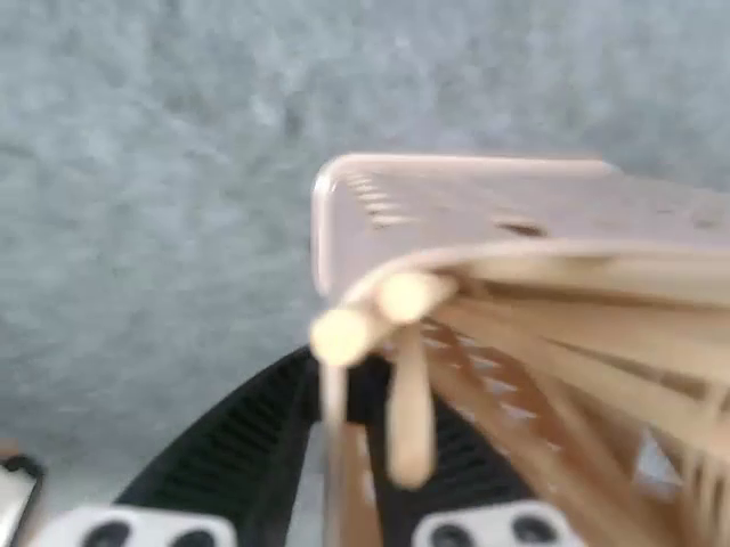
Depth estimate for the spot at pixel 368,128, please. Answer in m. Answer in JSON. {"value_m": 0.227}
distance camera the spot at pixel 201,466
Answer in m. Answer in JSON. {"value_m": 0.087}
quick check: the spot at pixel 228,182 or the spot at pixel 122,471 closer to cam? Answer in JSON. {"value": "spot at pixel 228,182"}
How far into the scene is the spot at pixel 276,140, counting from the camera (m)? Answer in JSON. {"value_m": 0.222}
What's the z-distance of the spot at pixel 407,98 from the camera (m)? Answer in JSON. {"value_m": 0.226}
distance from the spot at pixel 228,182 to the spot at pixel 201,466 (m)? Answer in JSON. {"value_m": 0.158}
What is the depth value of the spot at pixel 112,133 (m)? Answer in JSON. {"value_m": 0.211}
